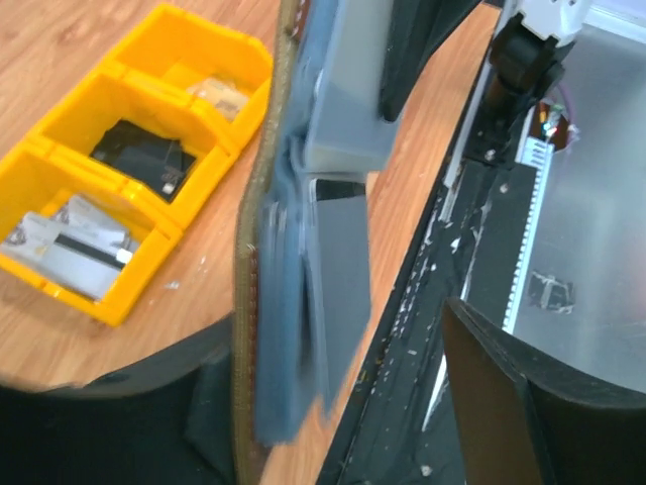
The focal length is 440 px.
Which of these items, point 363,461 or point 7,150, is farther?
point 7,150

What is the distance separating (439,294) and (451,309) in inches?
14.96

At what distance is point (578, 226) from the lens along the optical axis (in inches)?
21.01

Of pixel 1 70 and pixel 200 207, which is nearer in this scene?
pixel 200 207

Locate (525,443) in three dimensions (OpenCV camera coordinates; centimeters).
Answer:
(3.6, 3.5, 7.3)

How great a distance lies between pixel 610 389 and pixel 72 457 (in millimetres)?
81

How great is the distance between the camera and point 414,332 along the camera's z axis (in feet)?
1.564

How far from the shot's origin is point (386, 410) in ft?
1.454

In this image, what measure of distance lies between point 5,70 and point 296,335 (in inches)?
27.98

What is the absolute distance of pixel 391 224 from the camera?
532mm

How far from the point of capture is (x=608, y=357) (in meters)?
0.465

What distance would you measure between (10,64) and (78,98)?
0.643 ft

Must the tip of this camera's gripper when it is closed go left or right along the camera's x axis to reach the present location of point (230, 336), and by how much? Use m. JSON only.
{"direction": "left", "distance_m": 0.034}

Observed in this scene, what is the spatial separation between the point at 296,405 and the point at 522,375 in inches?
1.89

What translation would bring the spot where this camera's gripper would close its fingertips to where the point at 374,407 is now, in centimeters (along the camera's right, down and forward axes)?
(4.1, 15.1, 29.6)

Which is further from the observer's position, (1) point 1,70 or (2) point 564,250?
(1) point 1,70

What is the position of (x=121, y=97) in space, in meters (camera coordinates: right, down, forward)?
(-0.239, -0.173, 0.543)

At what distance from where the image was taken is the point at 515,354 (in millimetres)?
90

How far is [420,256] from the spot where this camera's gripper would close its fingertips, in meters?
0.382

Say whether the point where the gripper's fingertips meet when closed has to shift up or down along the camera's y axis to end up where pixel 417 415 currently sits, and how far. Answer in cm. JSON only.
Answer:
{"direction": "down", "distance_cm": 15.9}

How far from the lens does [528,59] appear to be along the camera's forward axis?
1.566 ft

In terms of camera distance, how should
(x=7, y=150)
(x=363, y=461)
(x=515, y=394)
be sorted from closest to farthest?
(x=515, y=394) < (x=363, y=461) < (x=7, y=150)

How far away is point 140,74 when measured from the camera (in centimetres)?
51.7

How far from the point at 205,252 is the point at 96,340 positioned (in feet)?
0.464

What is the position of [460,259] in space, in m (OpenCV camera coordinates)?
(0.167, 0.020, 0.514)

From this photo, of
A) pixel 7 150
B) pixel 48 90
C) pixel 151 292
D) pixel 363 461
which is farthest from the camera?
pixel 48 90

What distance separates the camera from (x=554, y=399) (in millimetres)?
63
